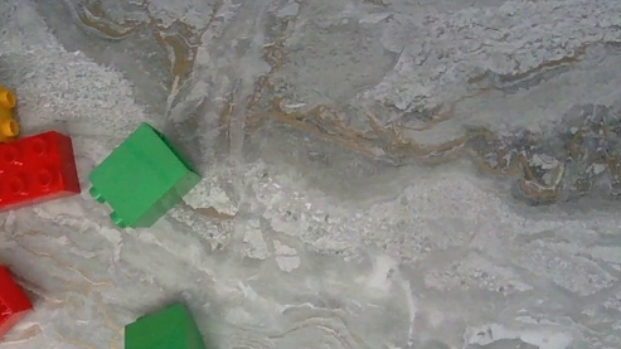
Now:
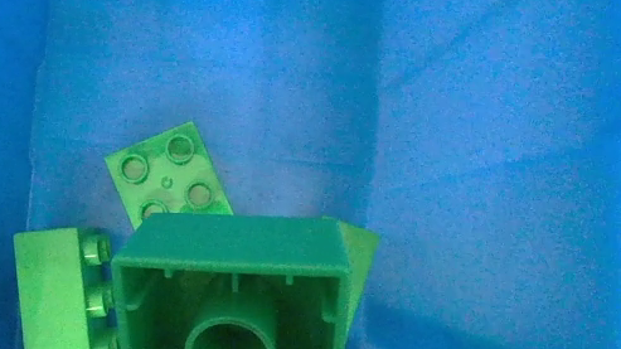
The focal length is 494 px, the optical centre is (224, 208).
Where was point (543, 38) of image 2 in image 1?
out of view
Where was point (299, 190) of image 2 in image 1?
out of view
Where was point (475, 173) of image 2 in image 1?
out of view
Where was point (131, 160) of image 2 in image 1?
out of view
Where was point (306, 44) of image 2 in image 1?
out of view
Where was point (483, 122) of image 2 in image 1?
out of view
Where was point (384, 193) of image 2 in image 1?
out of view
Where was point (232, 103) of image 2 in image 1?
out of view
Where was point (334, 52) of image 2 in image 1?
out of view
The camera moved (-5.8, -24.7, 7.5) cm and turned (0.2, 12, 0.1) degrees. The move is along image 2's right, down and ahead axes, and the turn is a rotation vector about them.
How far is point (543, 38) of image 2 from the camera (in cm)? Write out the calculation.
In image 1: out of view, so can't triangulate
Depth ≈ 10.3 cm
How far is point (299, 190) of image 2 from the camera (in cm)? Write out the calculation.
In image 1: out of view, so can't triangulate
Depth ≈ 18.2 cm
